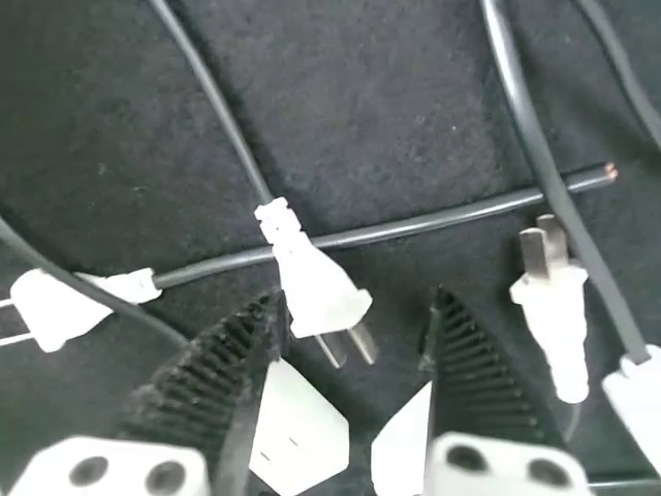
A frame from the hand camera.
Which is at less depth: pixel (552, 473) or the white two-prong plug at (310, 295)? Answer: pixel (552, 473)
Relative to the camera, is pixel (549, 128) nearer than pixel (18, 324)? Yes or no? Answer: yes
Is pixel (280, 117) nearer the camera than pixel (67, 452), or is it the reverse? Answer: pixel (67, 452)
What is the distance between pixel (67, 452) and the white two-prong plug at (310, 295), measured point to point, in mm? No need to be exact. Answer: 67 mm
Pixel (373, 42) — depth, in mm? No need to be exact. Answer: 112 mm
please estimate depth for pixel (555, 150)
Answer in mm. No need to be exact. Answer: 122 mm
